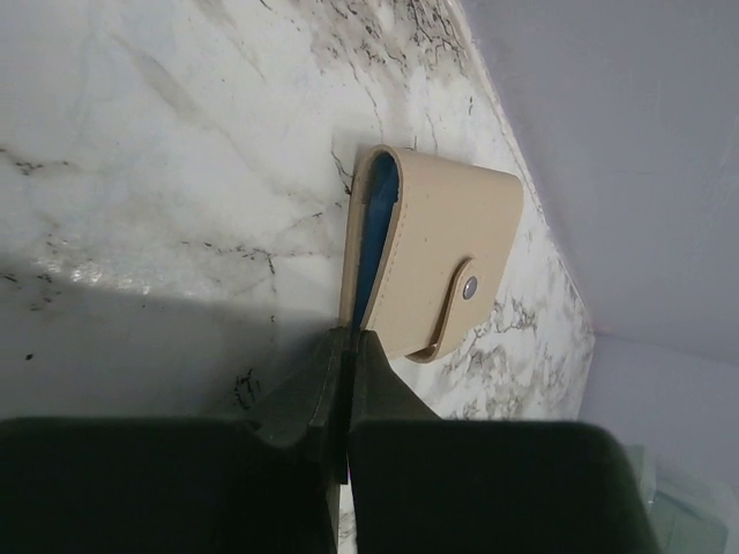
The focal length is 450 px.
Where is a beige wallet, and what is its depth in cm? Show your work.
Pixel: (453, 218)
Edge pixels: (399, 355), (446, 159)
Apparent size = √((446 - 399)² + (355 - 159)²) = 202 px
Physical size ≈ 7.2 cm
Distance = focal length × physical size / apparent size = 450 × 7.2 / 202 = 16.0 cm
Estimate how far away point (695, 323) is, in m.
0.588
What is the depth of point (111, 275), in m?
0.088
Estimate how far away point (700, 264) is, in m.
0.392
